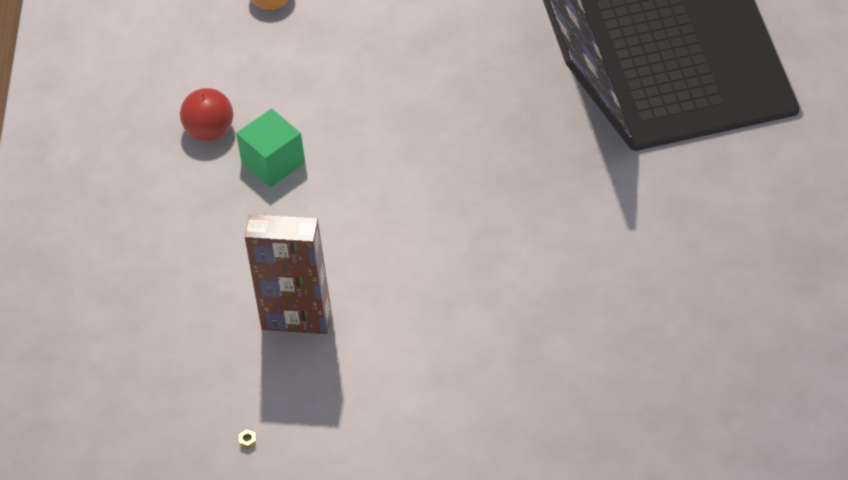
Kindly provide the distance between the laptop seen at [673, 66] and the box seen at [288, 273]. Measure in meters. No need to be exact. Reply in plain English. Estimated: 0.7 m.
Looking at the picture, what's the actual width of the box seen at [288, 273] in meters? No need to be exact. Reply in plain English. Just about 0.1 m.
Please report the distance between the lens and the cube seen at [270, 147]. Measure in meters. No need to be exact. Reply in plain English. It's 3.8 m away.
